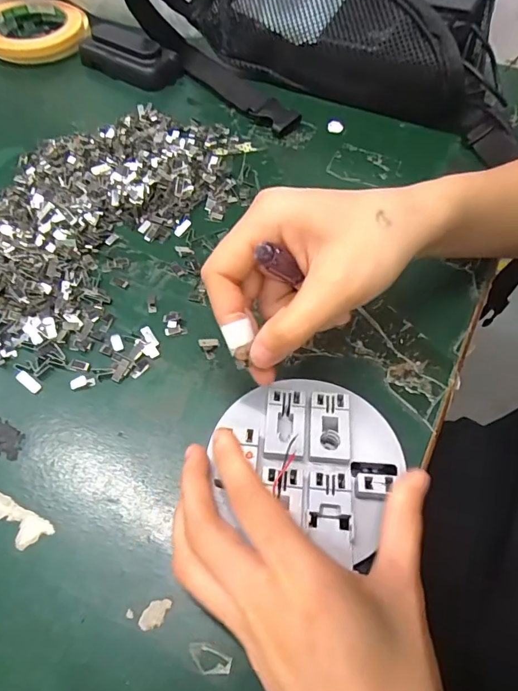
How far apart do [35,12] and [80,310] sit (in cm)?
42.6

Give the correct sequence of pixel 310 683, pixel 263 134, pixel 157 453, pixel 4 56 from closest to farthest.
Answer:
pixel 310 683 < pixel 157 453 < pixel 263 134 < pixel 4 56

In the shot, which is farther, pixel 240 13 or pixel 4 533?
pixel 240 13

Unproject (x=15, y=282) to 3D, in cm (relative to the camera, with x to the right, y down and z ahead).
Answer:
(-16.7, -4.3, 30.6)

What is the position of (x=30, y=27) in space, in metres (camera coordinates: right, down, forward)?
(-0.262, -0.363, 0.529)

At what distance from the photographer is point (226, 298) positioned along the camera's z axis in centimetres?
21.1

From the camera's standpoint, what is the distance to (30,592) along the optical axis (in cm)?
20.7

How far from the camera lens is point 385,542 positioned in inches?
7.28

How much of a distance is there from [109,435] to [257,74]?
387mm

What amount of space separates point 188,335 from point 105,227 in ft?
0.39

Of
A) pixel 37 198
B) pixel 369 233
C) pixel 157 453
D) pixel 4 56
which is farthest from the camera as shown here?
pixel 4 56

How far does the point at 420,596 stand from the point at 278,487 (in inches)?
3.00

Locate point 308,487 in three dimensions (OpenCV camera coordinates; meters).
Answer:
(0.025, 0.071, 0.218)

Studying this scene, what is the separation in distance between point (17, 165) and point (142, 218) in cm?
12.9

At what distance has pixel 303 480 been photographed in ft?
0.72

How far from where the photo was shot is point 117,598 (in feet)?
0.68

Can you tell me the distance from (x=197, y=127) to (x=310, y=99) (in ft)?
0.39

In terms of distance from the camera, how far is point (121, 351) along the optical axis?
0.28 m

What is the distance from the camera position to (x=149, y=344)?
0.28 meters

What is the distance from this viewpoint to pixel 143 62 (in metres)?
0.45

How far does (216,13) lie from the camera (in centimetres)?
43.6

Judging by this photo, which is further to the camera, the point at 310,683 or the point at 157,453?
the point at 157,453

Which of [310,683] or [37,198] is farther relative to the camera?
[37,198]
